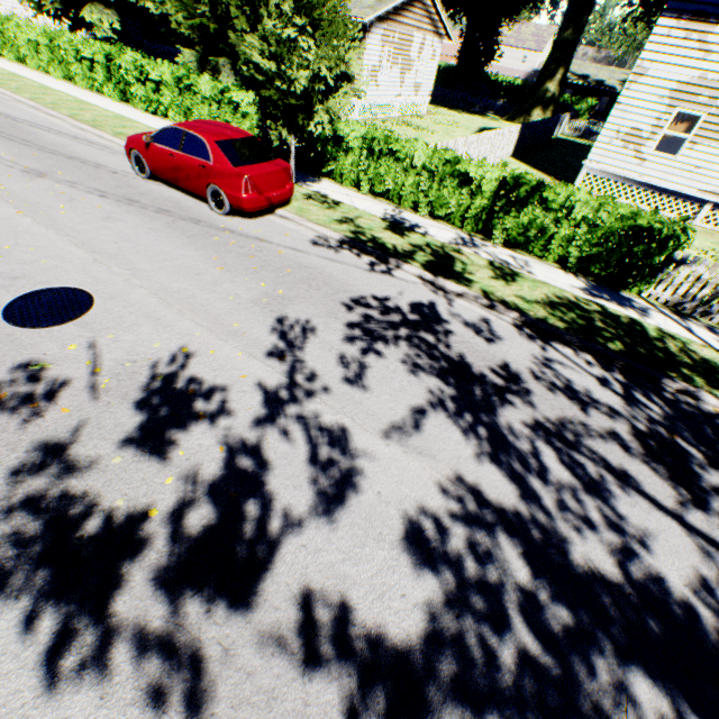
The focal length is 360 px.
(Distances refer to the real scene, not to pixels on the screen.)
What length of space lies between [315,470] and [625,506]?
3877mm

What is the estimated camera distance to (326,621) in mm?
3133

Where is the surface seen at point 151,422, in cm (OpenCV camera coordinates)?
(-251, 76, 433)

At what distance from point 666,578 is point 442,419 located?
2.89 m

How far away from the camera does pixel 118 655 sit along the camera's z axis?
109 inches

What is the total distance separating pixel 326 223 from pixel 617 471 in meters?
8.05

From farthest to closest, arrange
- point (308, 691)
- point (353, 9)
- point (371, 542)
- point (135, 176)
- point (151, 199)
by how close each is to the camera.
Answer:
point (353, 9)
point (135, 176)
point (151, 199)
point (371, 542)
point (308, 691)

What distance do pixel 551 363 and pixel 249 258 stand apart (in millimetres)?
6278

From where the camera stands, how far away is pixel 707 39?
12.8 meters

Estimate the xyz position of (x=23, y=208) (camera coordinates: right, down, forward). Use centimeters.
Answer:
(-723, -325, 772)

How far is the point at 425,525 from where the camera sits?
391 cm

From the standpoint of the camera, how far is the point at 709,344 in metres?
7.68

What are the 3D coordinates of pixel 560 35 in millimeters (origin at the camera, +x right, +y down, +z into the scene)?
(15845, -25610, 28406)

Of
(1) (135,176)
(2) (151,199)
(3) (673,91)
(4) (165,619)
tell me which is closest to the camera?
(4) (165,619)

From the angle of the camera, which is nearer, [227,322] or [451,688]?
[451,688]

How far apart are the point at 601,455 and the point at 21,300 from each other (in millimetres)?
8945

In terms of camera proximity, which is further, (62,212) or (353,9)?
(353,9)

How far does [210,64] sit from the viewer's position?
20.4m

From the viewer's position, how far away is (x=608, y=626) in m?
3.45

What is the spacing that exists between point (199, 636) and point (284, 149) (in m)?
13.3

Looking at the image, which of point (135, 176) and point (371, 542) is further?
point (135, 176)

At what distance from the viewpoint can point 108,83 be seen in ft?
51.5

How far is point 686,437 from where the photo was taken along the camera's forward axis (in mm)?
5586
